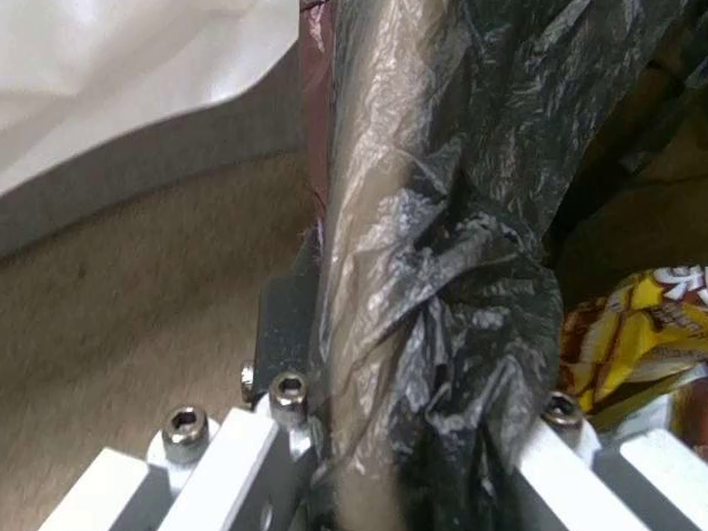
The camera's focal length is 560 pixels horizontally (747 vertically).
Q1. depth from camera for the black plastic liner at (432, 178)
(Unit: cm) Tell me briefly.
A1. Approximately 9.1 centimeters.

Q2. depth from camera for point (365, 187)
(Unit: cm) Tell me briefly.
A2. Approximately 9.0 centimeters.

Q3. depth from camera for point (31, 67)
(Unit: cm) Tell me briefly.
A3. Approximately 23.8 centimeters.

